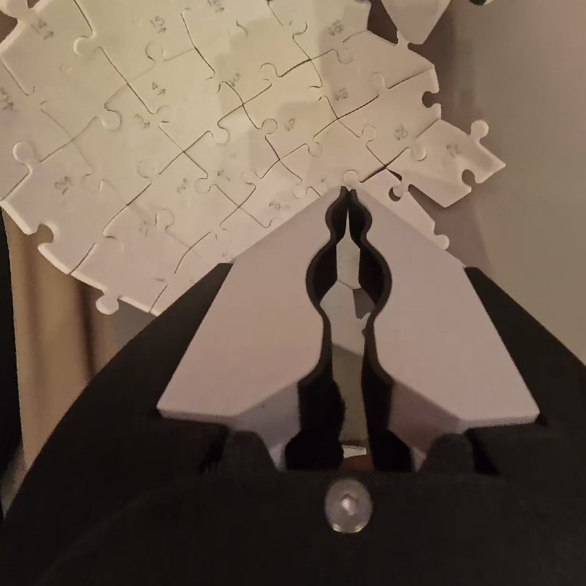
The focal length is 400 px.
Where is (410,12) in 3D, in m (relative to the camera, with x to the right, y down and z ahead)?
(0.030, -0.074, 0.091)

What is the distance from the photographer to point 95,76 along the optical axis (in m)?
0.115

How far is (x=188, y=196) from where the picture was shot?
14.0cm

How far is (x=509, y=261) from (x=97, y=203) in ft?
0.448

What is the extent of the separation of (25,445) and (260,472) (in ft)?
0.702

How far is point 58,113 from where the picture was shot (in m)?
0.114

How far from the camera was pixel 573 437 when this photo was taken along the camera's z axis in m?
0.060

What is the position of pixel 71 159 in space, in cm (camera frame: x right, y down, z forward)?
(-6.2, -4.0, 11.9)

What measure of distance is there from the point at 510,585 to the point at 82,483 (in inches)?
2.18

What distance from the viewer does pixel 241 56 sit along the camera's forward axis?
127 millimetres

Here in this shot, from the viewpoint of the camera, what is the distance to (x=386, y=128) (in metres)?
0.135

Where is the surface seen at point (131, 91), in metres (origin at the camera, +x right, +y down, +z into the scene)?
(-0.049, -0.063, 0.122)

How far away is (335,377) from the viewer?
6.48 inches

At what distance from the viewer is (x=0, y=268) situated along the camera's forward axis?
0.213 m

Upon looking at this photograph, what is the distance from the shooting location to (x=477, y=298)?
83 millimetres
